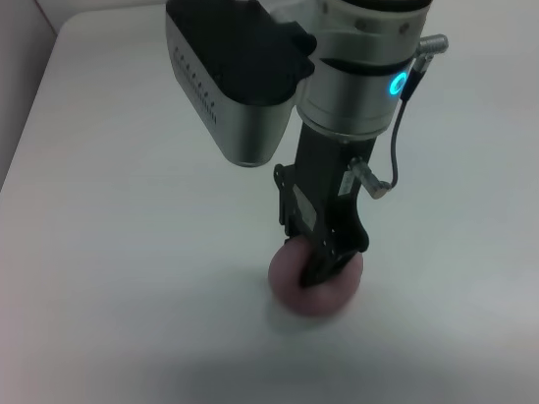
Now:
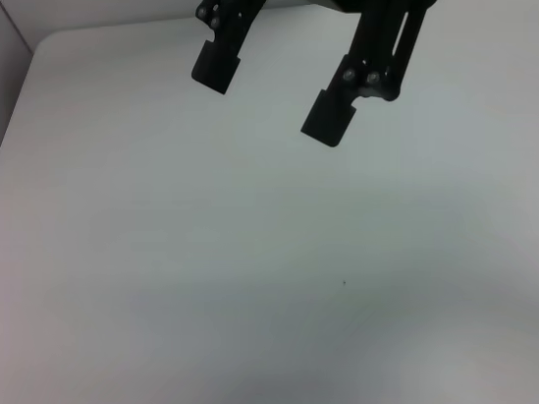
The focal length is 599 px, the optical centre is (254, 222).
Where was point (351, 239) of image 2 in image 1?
[368, 224]
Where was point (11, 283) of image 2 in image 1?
[33, 261]
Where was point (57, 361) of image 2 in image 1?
[76, 337]
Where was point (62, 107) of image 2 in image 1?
[85, 89]
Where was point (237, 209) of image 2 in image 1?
[254, 193]
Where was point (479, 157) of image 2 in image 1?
[499, 145]
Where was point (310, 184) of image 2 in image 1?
hidden
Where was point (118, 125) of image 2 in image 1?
[139, 107]
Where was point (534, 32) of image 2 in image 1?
out of view
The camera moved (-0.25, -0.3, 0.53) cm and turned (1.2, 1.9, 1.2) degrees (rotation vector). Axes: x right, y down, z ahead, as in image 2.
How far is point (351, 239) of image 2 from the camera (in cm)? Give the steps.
Same point in image 1: (368, 224)
Lens distortion: small
With the camera's turn undone = (368, 224) rotated by (-1.2, -1.9, -1.2) degrees = (348, 234)
Disparity in y = 234 - 239 = -5 px, too small to triangulate
Estimated depth ≈ 52.0 cm
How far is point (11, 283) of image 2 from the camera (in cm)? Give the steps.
Same point in image 1: (33, 261)
Lens distortion: small
With the camera's turn undone = (33, 261) rotated by (-1.2, -1.9, -1.2) degrees = (11, 279)
Disparity in y = 279 - 283 = -4 px, too small to triangulate
Estimated depth ≈ 54.7 cm
